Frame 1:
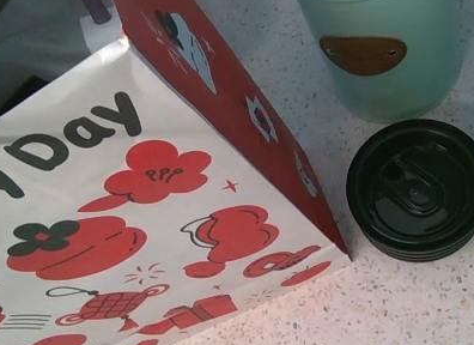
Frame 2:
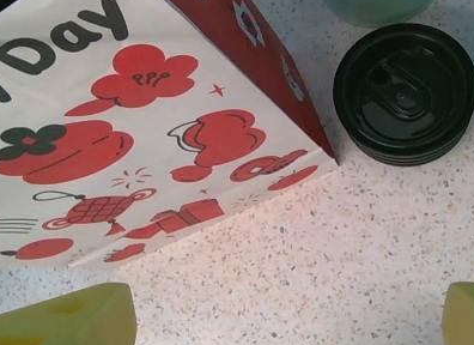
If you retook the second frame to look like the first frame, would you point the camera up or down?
Up
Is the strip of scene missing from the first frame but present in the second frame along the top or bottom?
Bottom
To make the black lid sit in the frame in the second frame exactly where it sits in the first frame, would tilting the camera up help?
Yes
